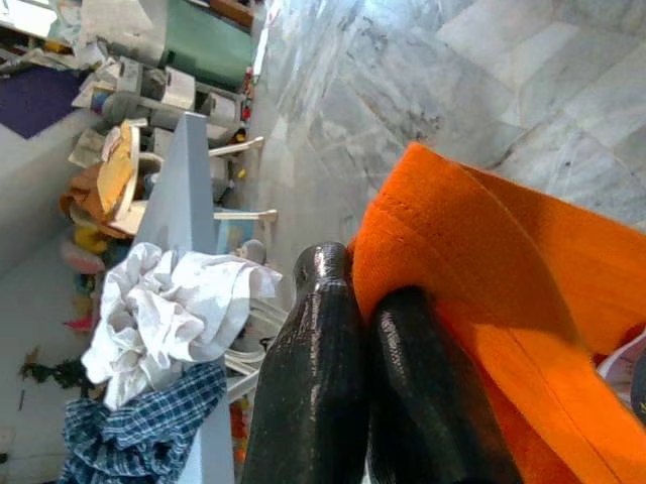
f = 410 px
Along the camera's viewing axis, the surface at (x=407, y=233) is 7.0 centimetres out.
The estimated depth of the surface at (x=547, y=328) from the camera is 8.1 centimetres.
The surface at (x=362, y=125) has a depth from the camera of 144.2 centimetres.
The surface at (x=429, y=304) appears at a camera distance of 7.0 centimetres.
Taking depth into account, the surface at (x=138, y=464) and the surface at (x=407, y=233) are 61.5 centimetres apart.
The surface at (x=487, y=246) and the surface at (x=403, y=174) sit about 2.0 centimetres from each other.
